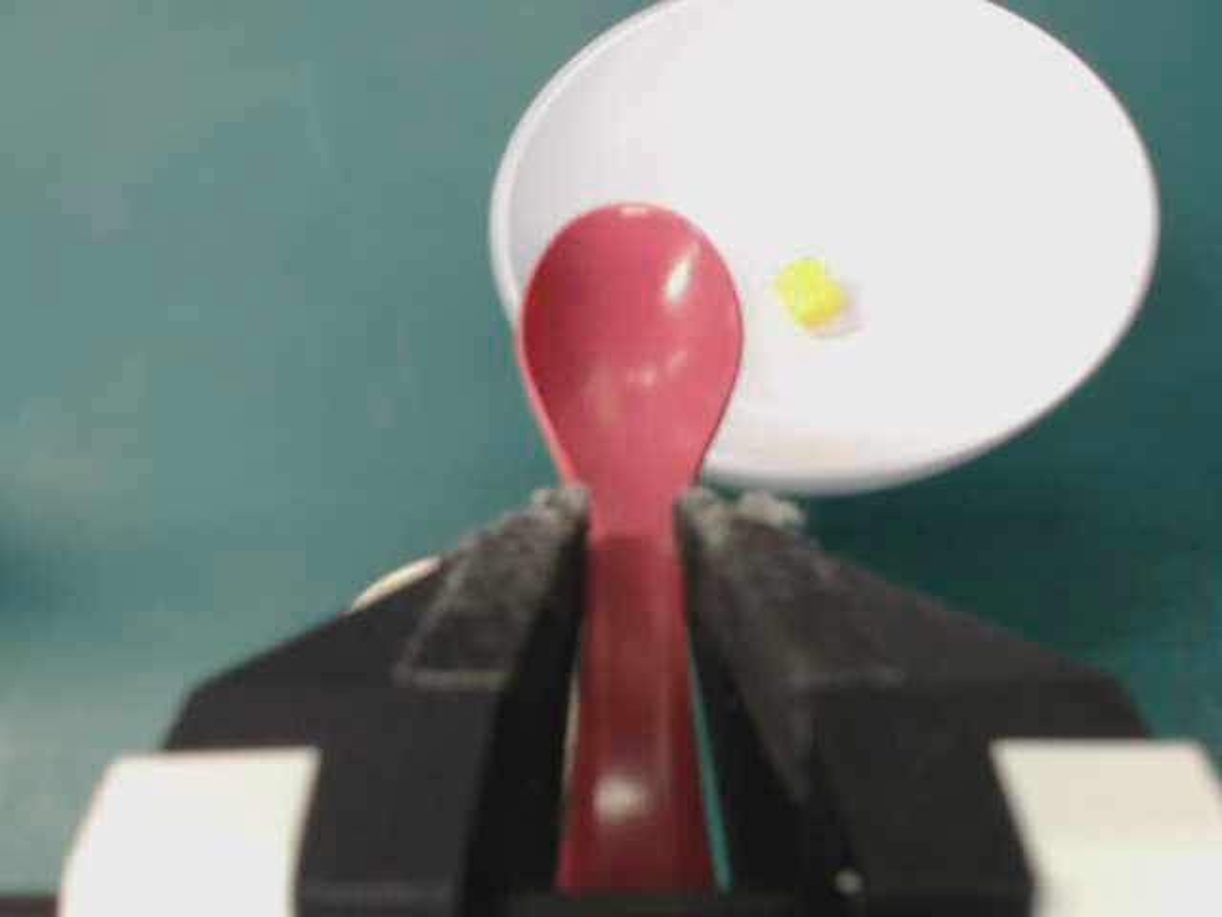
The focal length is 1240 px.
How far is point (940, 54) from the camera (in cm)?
33.7
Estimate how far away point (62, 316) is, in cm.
39.0
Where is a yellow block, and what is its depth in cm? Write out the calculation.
Location: (810, 293)
Edge pixels: (787, 265), (830, 319)
Span in the image = √((830 − 787)² + (319 − 265)²) = 69 px
Physical span ≈ 1.9 cm
Distance from the camera = focal length × physical span / span in the image = 1240 × 1.9 / 69 = 34.1 cm
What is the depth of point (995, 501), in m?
0.329
